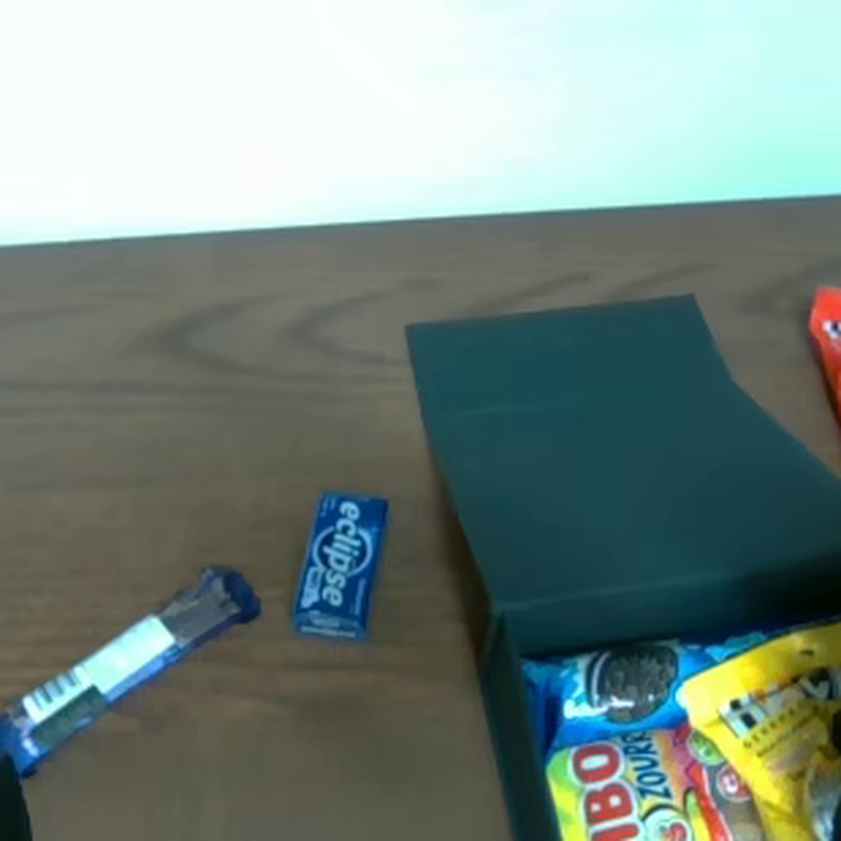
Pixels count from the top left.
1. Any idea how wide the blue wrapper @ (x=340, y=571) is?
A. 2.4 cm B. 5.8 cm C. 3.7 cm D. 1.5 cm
C
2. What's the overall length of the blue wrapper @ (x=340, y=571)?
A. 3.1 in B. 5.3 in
A
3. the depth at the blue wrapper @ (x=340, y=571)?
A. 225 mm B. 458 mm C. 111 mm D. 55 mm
B
